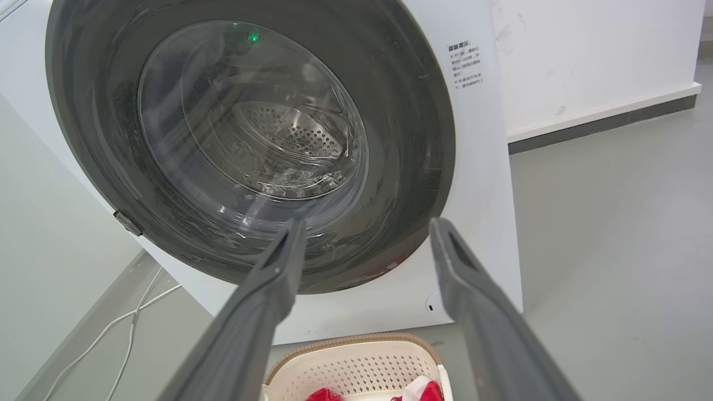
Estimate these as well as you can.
What's the depth of the surface at <380, 149> in this frame? Use millimeters. Roughly is fine.
Answer:
The camera is 376 mm from the surface at <380, 149>.
Give me the depth of the surface at <669, 82>. Use millimeters. Roughly is fine.
Answer:
Roughly 847 mm from the viewpoint.
What's the depth to the surface at <359, 308>? Use millimeters. Roughly is fine.
Answer:
About 611 mm from the camera.
Does the camera see the surface at <433, 70> from a shorter distance than the surface at <526, 35>?
Answer:
Yes
Find the distance between the surface at <526, 35> and the surface at <655, 15>. Use millimeters. Roughly is fine.
Answer:
320 mm or so.
From this vantage point, how far off is the surface at <655, 15>? Use millimeters. Roughly is fine.
Answer:
It's about 756 mm away.
Please estimate how far the surface at <380, 149> lies from the surface at <669, 82>. Use millimeters. Roughly is fine.
Answer:
It's about 1015 mm.
Give me the range from the camera to the surface at <685, 52>. Use millimeters. Roughly is fine.
Answer:
It's about 797 mm away.
